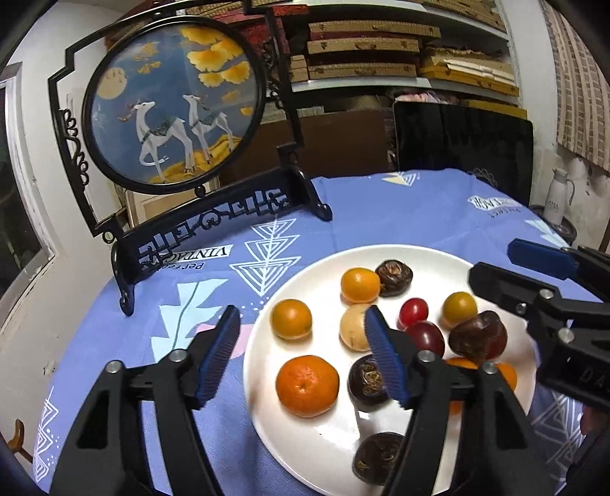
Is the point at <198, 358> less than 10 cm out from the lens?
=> yes
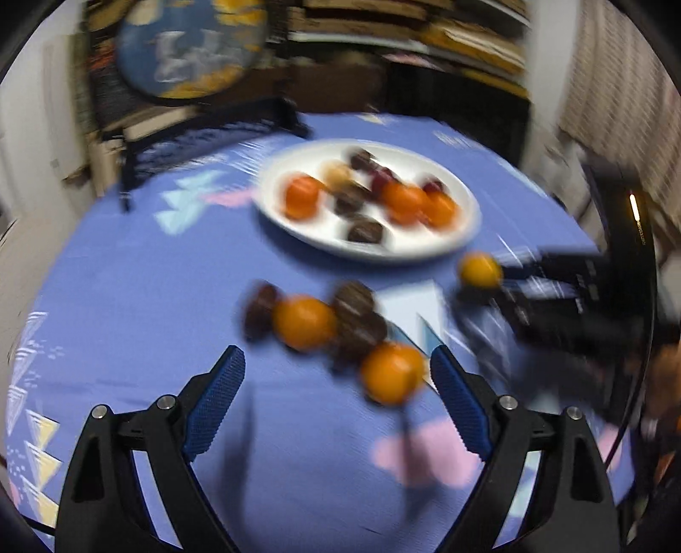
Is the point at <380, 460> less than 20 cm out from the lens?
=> yes
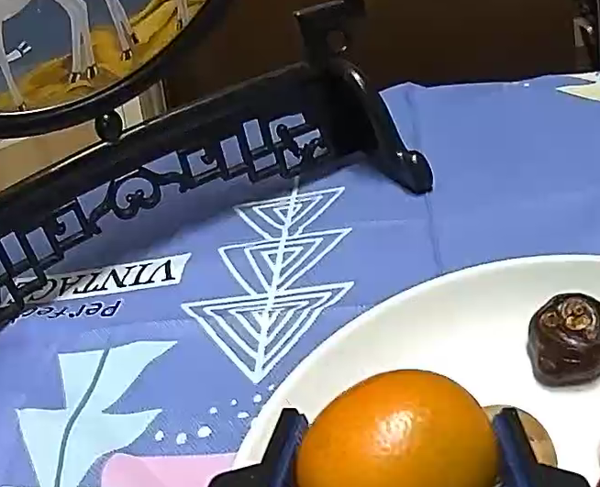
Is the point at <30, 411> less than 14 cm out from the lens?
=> no
